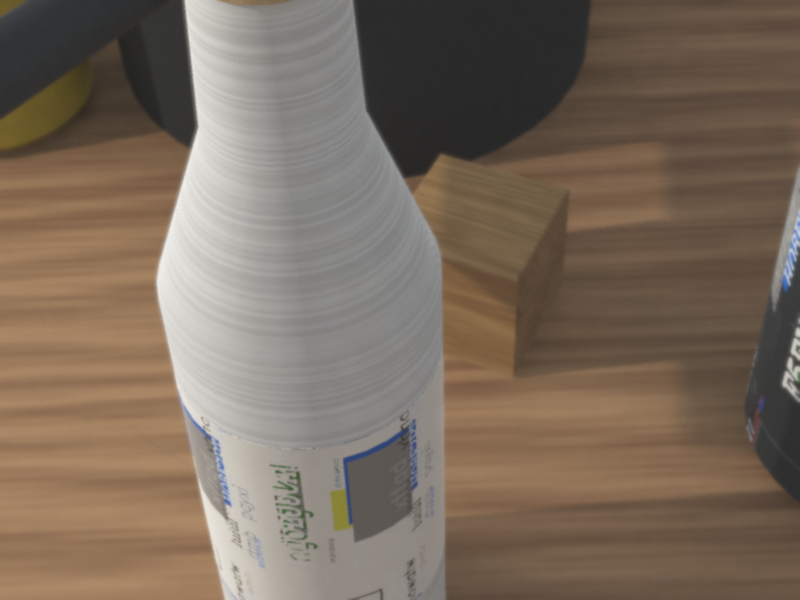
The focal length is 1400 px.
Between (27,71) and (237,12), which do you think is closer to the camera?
(237,12)

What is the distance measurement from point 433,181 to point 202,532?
0.13m

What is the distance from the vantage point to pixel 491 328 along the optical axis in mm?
441

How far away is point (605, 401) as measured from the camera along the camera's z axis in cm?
44.5

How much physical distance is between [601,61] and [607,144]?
52 mm

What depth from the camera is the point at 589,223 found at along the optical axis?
502 millimetres

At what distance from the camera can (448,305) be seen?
0.44m

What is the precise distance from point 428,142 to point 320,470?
0.777 feet

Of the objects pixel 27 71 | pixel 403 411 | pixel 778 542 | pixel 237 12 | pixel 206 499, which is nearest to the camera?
pixel 237 12

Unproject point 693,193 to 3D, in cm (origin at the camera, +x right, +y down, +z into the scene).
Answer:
(10.7, -3.9, 51.2)

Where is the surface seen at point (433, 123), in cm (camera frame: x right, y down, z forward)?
(1.2, -6.4, 50.6)

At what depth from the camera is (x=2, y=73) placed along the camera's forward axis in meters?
0.36

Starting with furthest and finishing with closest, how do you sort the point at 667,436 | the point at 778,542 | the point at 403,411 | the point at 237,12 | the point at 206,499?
the point at 667,436
the point at 778,542
the point at 206,499
the point at 403,411
the point at 237,12

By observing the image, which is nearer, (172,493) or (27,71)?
(27,71)

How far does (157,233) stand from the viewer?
50.5cm

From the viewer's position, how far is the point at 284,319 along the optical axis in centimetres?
26.8

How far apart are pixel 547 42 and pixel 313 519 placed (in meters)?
0.26

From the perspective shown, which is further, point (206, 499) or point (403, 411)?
point (206, 499)

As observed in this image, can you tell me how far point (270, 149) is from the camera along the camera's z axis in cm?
25.1

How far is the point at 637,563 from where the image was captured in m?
0.40

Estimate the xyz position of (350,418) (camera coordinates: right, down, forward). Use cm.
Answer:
(-1.0, 2.4, 28.7)

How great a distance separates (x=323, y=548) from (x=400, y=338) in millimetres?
64
